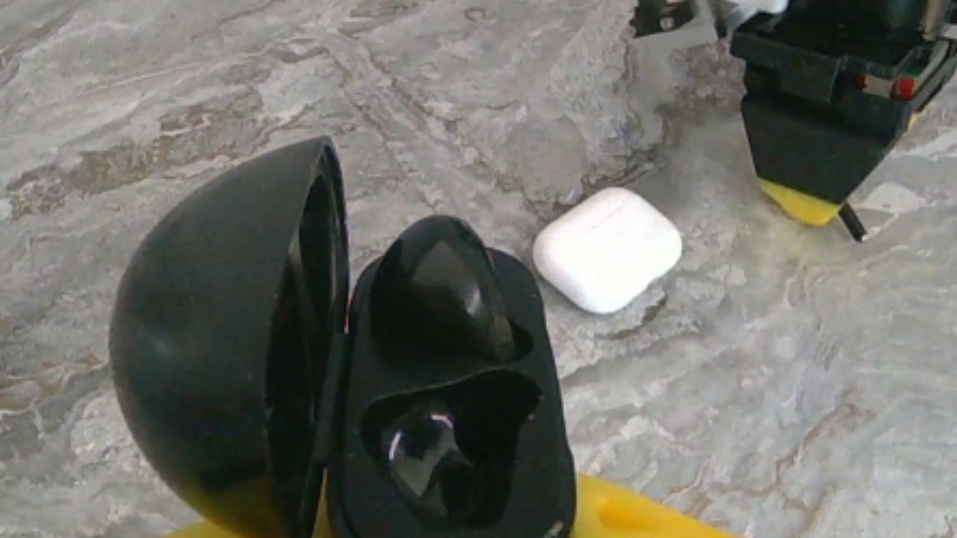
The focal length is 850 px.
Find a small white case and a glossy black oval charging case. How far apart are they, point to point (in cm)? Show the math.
Small white case: at (613, 244), depth ≈ 33.5 cm
Glossy black oval charging case: at (269, 386), depth ≈ 6.0 cm
Gap across the image ≈ 8.2 cm
Depth gap = 33.5 - 6.0 = 27.5 cm
Distance = √(gap across the image² + depth gap²) = √(8.2² + 27.5²) = 28.7 cm
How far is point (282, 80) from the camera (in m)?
0.414
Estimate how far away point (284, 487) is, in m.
0.063
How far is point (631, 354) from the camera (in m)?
0.322
